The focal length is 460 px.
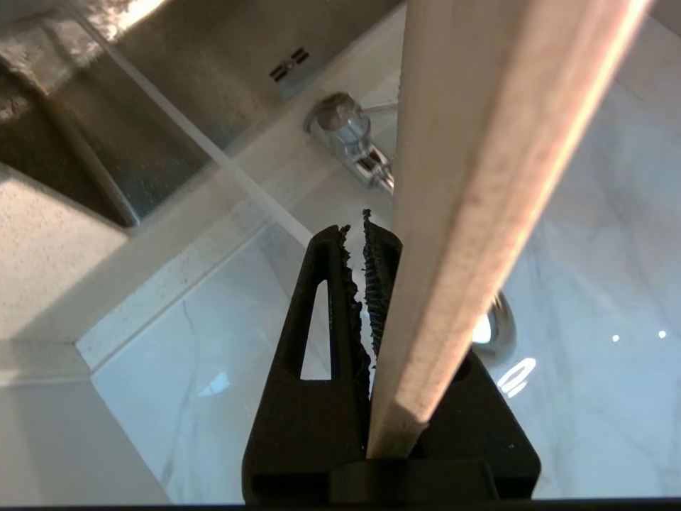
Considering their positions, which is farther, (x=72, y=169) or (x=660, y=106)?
(x=660, y=106)

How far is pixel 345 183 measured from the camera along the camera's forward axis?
0.561m

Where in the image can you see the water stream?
(211, 150)

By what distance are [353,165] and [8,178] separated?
356 millimetres

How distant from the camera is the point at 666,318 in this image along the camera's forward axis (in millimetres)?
505

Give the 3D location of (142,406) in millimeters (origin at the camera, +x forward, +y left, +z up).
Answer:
(530, 238, -180)

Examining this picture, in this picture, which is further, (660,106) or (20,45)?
(660,106)

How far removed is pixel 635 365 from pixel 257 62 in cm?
52.6

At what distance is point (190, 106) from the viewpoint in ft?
1.649

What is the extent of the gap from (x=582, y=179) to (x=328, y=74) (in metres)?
0.314

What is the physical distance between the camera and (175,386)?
1.749ft

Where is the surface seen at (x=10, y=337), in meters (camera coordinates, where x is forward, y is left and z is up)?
(0.440, 0.335, -0.083)

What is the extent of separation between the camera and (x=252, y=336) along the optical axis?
0.538 metres

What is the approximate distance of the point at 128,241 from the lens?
1.528ft

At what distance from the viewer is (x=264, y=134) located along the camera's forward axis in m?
0.505

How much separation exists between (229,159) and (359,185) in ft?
0.519

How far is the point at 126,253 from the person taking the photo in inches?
18.95
